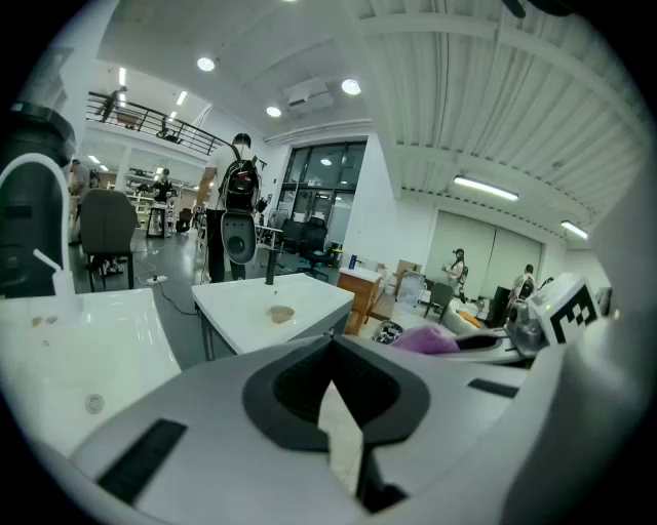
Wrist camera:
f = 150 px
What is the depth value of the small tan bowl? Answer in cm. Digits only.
44
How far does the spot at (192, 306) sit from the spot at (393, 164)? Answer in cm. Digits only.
291
